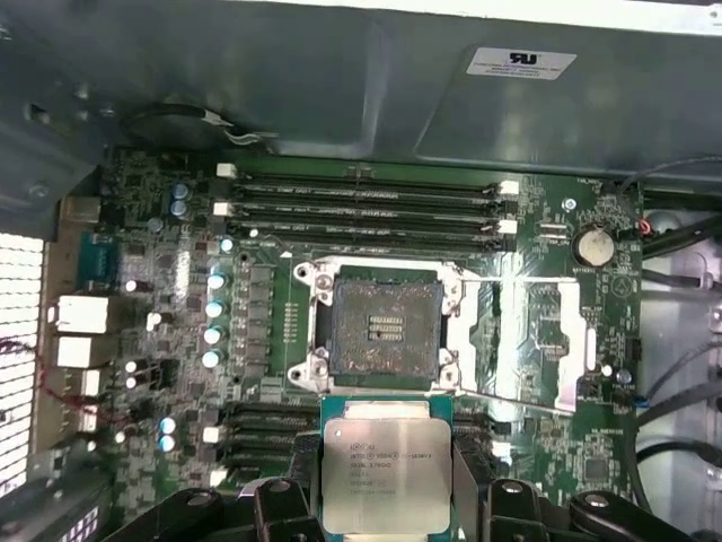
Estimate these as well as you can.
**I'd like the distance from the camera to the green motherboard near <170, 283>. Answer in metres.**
roughly 0.242 metres

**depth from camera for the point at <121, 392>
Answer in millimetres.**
roughly 238 millimetres

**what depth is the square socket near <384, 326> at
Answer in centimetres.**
roughly 24.3 centimetres

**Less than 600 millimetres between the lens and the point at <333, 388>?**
yes

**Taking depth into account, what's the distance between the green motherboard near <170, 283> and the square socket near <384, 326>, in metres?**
roughly 0.118 metres

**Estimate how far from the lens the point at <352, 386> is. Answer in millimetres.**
roughly 242 millimetres

